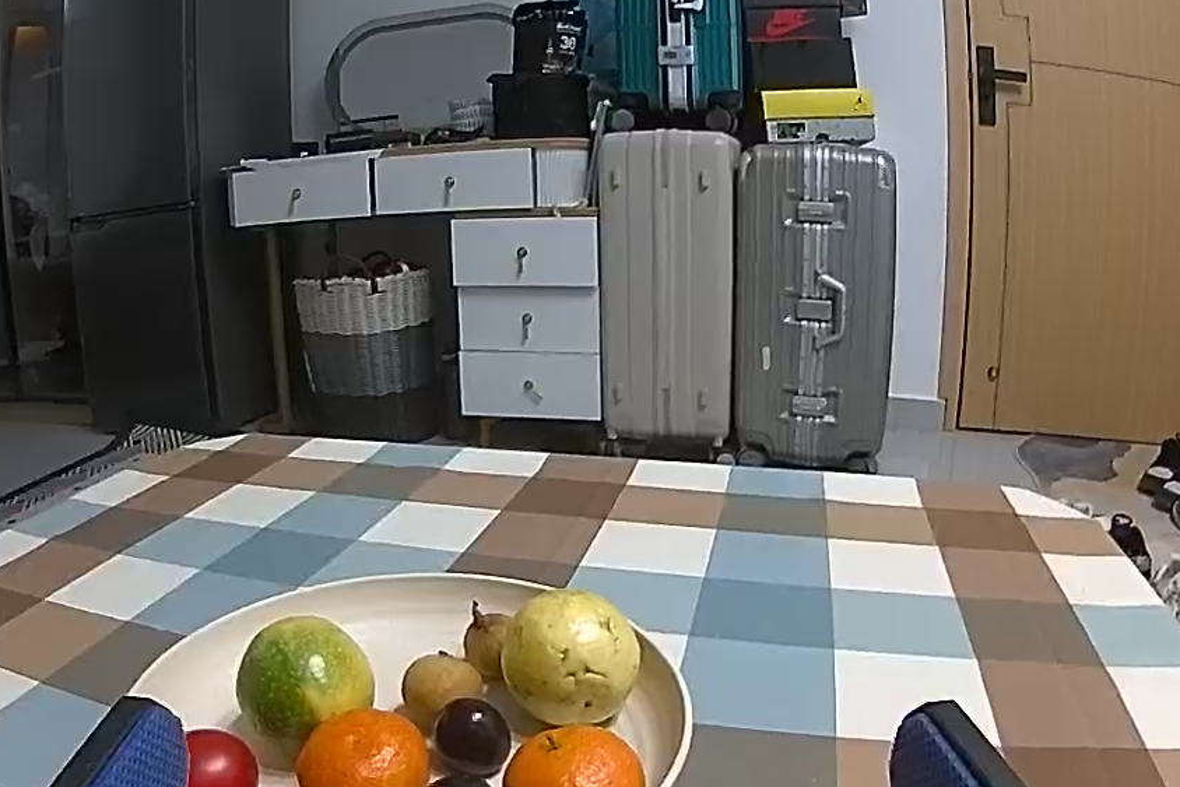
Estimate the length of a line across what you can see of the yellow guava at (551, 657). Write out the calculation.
Real size ≈ 4.9 cm
Edge pixels: (499, 657), (642, 657)
Size in pixels = 642 - 499 = 143 px
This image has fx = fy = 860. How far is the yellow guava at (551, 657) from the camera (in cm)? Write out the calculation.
Depth = focal length × real size / size in pixels = 860 × 4.9 / 143 = 29.5 cm
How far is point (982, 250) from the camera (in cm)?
207.1
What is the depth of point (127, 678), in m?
0.34
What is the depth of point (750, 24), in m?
1.77
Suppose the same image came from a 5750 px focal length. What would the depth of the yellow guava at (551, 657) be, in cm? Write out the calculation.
Depth = focal length × real size / size in pixels = 5750 × 4.9 / 143 = 197.0 cm
